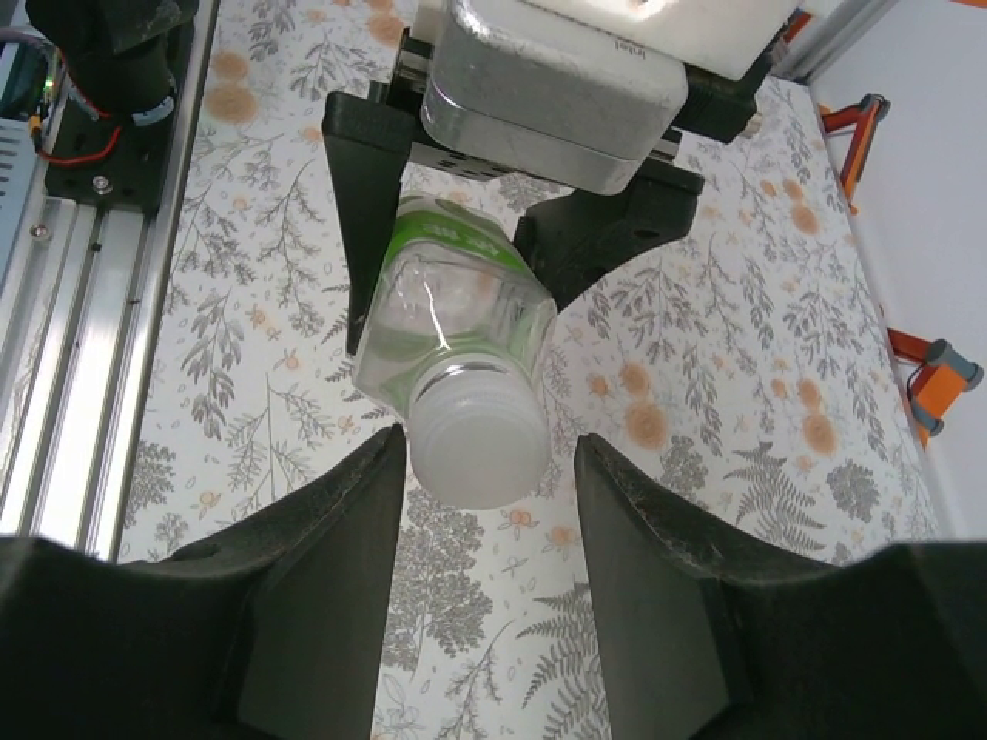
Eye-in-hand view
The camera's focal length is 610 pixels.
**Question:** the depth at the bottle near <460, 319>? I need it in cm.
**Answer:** 16.3 cm

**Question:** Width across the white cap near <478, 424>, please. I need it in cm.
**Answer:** 3.1 cm

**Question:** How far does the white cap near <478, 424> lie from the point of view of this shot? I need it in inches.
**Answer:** 5.3 in

